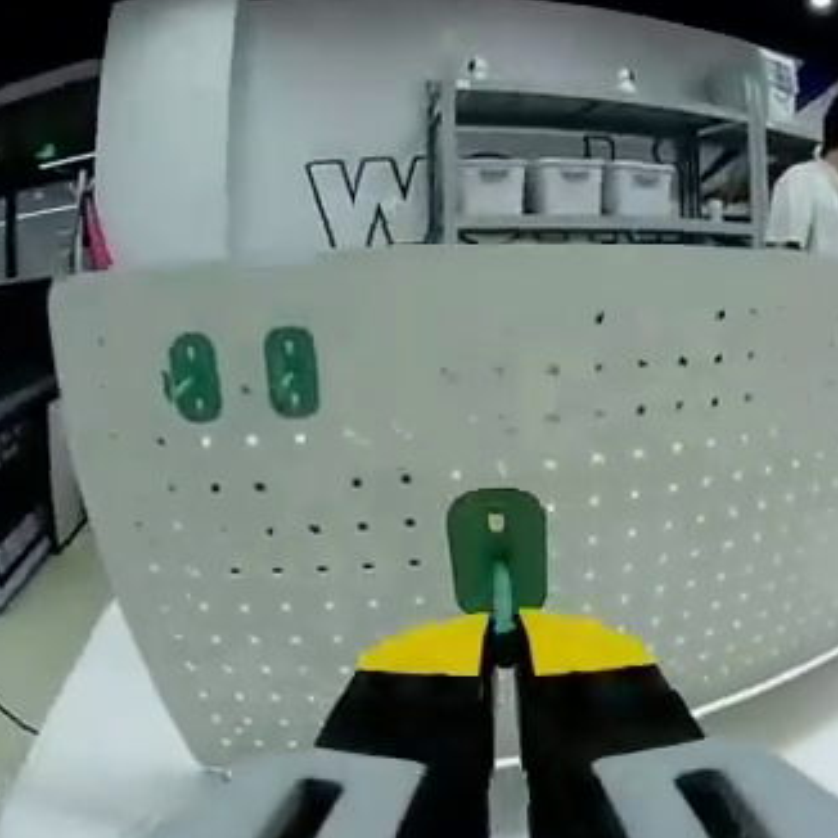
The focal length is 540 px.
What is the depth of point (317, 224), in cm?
249.4
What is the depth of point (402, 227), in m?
2.59
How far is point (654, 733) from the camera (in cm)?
5.8
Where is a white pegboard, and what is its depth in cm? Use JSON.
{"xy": [685, 476], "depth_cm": 30.9}
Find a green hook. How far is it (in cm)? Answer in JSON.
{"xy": [497, 553], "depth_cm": 12.9}
